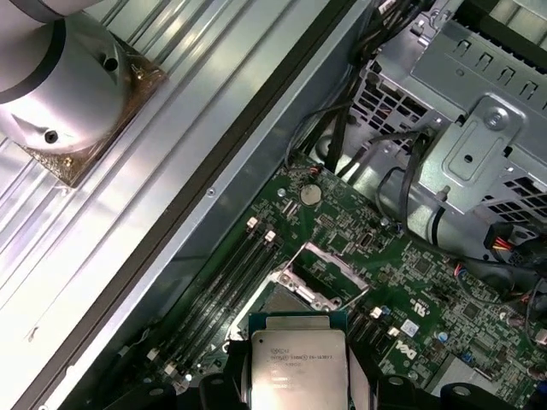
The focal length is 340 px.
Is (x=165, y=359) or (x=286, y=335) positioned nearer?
(x=286, y=335)

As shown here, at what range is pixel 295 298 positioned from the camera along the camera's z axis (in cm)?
31.0

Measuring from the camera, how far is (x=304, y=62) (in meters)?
0.183

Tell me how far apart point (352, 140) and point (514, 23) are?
21.5cm

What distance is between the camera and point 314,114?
0.975 feet

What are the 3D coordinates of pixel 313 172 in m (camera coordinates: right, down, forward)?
(0.037, -0.035, 0.316)

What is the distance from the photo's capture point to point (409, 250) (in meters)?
0.315

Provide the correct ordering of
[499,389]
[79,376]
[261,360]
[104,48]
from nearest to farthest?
[261,360], [79,376], [499,389], [104,48]

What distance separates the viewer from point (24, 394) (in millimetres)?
167

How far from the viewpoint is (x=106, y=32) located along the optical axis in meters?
0.340

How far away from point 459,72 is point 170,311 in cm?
31.5

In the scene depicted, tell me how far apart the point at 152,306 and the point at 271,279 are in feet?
0.348

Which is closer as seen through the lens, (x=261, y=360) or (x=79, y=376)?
(x=261, y=360)

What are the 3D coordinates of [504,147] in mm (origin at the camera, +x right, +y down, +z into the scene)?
(166, -45, 240)

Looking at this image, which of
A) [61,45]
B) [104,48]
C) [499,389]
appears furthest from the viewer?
[104,48]

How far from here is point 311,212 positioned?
323 millimetres

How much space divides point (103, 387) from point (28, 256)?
17.5cm

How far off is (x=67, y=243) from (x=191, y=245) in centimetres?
19.8

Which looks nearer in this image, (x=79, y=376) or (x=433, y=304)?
(x=79, y=376)

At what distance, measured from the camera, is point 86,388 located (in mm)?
239

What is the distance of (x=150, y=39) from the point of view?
0.377 metres

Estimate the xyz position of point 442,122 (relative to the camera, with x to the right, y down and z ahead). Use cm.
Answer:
(12.8, -6.6, 25.4)

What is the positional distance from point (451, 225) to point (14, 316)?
1.494 feet
